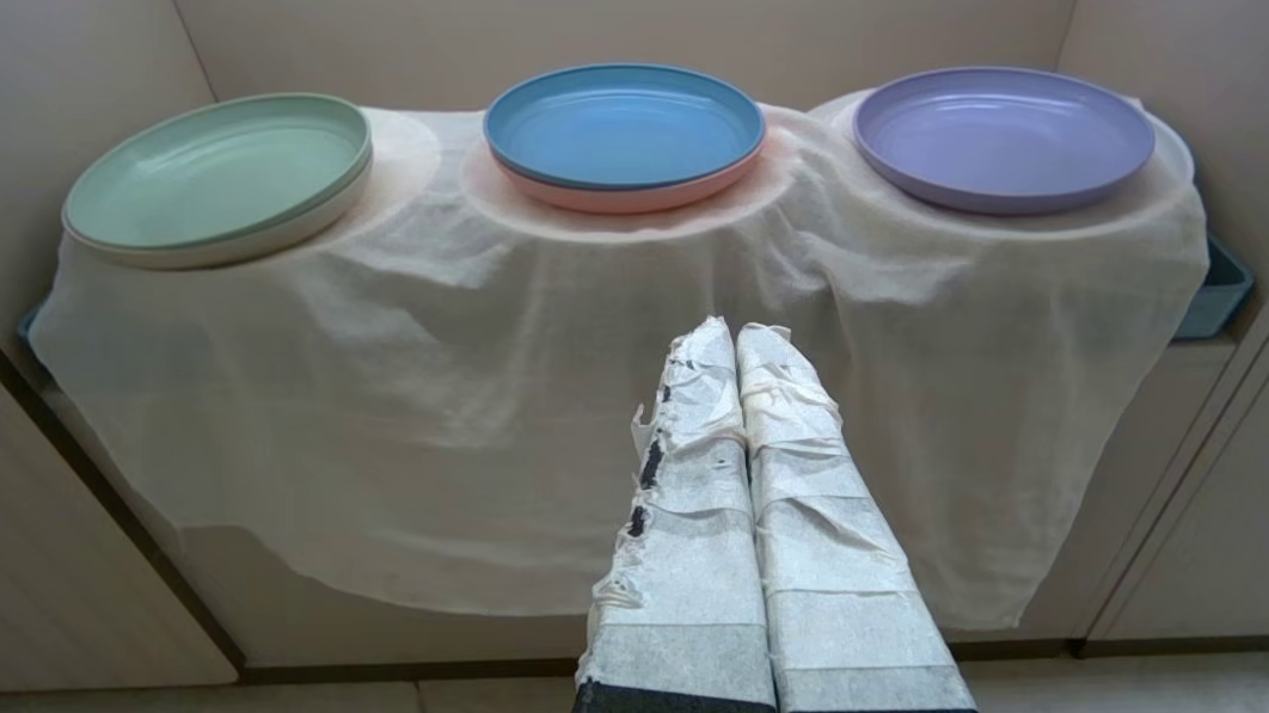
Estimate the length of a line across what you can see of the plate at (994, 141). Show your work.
True size ≈ 19.0 cm
Endpoints: (856, 141), (1154, 141)
Apparent size = 1154 − 856 = 298 px
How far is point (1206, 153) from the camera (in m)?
0.517
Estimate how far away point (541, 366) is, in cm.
46.8
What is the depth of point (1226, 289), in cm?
47.2
